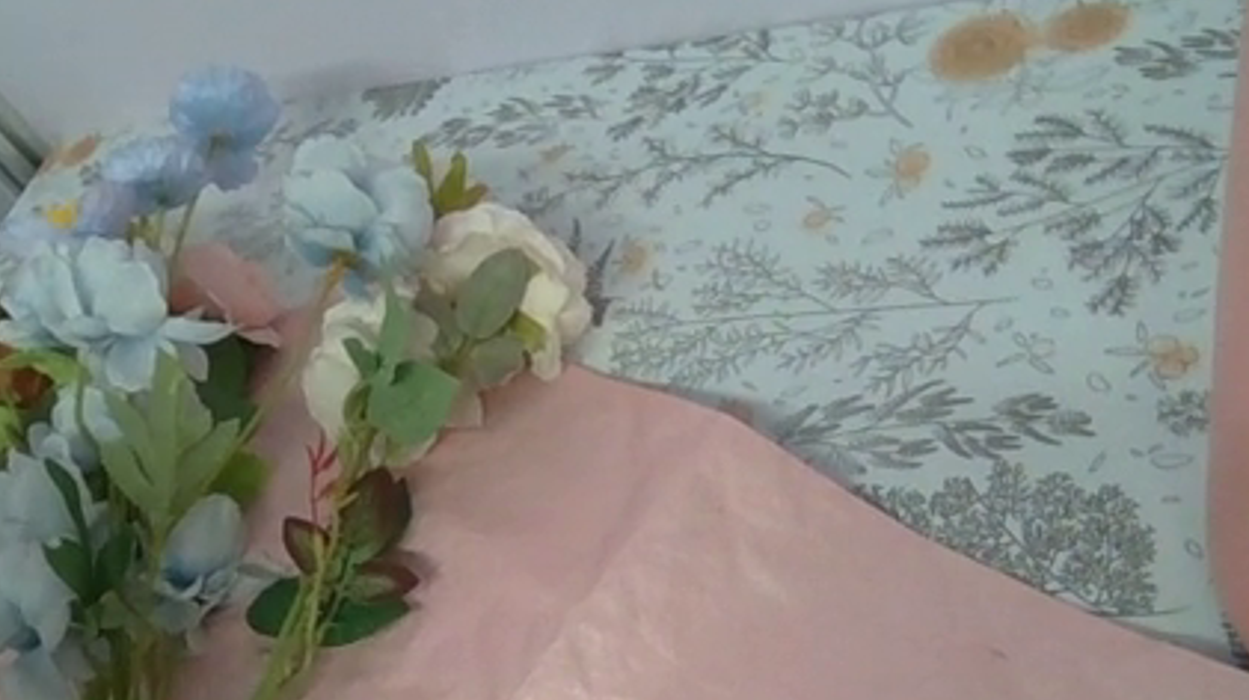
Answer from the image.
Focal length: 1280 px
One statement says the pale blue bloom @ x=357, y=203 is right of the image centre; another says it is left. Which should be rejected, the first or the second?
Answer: The first.
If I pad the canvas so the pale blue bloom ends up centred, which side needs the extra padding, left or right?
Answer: Left.
